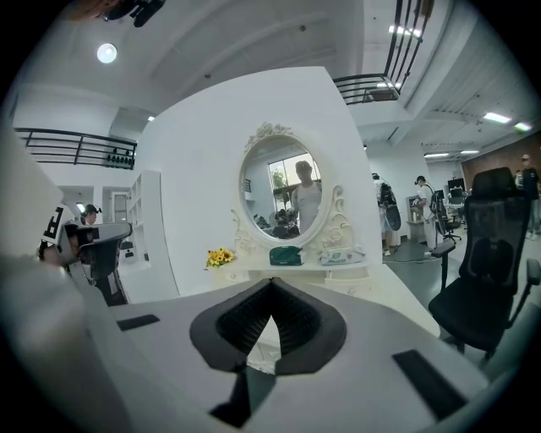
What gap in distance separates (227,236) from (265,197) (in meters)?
0.36

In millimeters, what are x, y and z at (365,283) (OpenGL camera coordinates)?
(297, -214, -325)

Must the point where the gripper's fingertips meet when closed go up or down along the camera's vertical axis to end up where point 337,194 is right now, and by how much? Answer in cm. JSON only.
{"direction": "up", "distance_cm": 14.9}

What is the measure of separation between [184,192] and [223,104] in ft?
2.72

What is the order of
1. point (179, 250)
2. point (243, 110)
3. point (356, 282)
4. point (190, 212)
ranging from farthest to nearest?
point (179, 250) → point (190, 212) → point (243, 110) → point (356, 282)

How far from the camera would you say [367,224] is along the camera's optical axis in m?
0.52

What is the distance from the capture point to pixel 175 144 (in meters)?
1.12

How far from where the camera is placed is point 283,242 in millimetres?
643

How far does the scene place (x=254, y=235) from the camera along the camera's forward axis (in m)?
0.70

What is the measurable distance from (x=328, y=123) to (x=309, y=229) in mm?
562

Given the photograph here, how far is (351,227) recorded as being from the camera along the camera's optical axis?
1.687 feet

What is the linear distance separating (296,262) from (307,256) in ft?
0.31

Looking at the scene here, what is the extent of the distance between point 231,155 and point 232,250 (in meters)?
0.62

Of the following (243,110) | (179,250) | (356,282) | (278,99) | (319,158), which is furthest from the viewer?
(179,250)

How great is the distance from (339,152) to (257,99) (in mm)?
657

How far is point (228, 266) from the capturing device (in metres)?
0.66

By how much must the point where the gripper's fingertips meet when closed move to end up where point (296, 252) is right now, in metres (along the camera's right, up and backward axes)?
(0.114, -0.107, -0.441)

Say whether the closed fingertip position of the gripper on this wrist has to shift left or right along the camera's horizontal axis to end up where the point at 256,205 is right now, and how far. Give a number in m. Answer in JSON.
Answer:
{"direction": "left", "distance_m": 0.083}

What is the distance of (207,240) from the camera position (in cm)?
90.7

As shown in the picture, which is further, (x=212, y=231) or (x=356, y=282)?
(x=212, y=231)

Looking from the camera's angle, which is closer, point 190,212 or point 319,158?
point 319,158

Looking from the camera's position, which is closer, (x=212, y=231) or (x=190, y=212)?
(x=212, y=231)

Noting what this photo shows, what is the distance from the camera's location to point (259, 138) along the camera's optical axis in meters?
0.65

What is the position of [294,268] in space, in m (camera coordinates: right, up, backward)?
(0.096, -0.222, -0.515)

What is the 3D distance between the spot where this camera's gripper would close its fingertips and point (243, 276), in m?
0.59

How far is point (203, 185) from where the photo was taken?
35.24 inches

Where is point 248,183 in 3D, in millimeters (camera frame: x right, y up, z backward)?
(-144, 199, -747)
